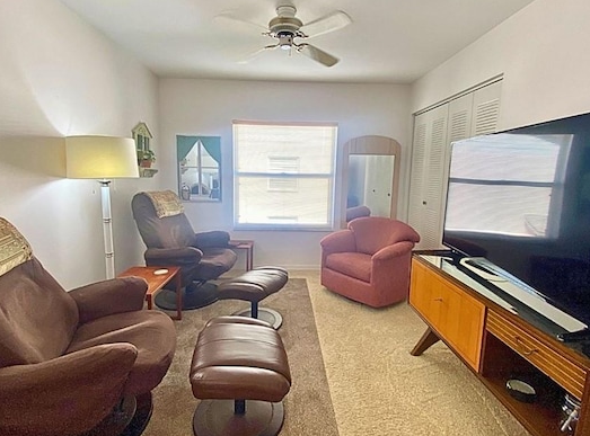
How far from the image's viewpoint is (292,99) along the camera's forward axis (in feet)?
13.8

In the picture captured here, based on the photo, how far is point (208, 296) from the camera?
343 cm

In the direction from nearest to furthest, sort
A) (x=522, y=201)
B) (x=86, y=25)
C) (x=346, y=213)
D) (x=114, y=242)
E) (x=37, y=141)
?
1. (x=522, y=201)
2. (x=37, y=141)
3. (x=86, y=25)
4. (x=114, y=242)
5. (x=346, y=213)

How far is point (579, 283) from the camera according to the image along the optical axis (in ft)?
4.49

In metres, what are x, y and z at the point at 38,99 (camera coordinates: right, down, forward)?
(-1.61, -0.75, 2.07)

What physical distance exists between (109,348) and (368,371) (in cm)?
162

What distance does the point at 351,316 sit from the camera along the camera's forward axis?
3151mm

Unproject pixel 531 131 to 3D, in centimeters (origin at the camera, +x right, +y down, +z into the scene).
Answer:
(117, -43, 165)

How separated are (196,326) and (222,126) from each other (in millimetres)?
2467

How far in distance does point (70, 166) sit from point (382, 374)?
2.47 meters

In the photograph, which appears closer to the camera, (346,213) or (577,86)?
(577,86)

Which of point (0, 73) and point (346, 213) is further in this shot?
point (346, 213)

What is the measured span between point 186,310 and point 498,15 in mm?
3455

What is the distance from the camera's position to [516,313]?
60.1 inches

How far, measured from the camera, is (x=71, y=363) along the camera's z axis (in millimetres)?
1379

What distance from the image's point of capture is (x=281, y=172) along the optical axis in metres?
4.43

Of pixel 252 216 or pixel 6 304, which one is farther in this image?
pixel 252 216

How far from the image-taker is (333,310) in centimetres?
326

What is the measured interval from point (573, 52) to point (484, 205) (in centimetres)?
95

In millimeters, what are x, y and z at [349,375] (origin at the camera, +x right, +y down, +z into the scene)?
(355, 1031, 2268)

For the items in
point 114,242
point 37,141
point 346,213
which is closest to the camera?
point 37,141

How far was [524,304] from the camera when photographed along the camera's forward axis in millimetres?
1649

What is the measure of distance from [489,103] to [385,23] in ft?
3.41
